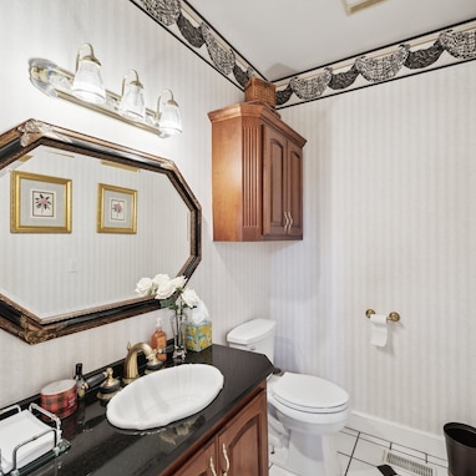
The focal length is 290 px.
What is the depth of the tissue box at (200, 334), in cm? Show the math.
Edge pixels: (198, 324), (198, 352)
Real size ≈ 15.4 cm
Size in pixels = 352 − 324 = 28 px
Distance = focal length × real size ÷ size in pixels = 290 × 15.4 ÷ 28 = 159.5 cm
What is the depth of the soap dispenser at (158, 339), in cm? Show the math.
Edge pixels: (159, 317), (159, 360)
Real size ≈ 21.5 cm
Size in pixels = 360 − 317 = 43 px
Distance = focal length × real size ÷ size in pixels = 290 × 21.5 ÷ 43 = 145.0 cm
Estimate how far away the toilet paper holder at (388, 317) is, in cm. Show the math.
Edge pixels: (365, 313), (400, 317)
Real size ≈ 24.8 cm
Size in pixels = √((400 − 365)² + (317 − 313)²) = 35 px
Distance = focal length × real size ÷ size in pixels = 290 × 24.8 ÷ 35 = 205.5 cm
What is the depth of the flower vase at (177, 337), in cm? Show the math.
Edge pixels: (177, 309), (179, 363)
Real size ≈ 28.1 cm
Size in pixels = √((179 − 177)² + (363 − 309)²) = 54 px
Distance = focal length × real size ÷ size in pixels = 290 × 28.1 ÷ 54 = 150.9 cm
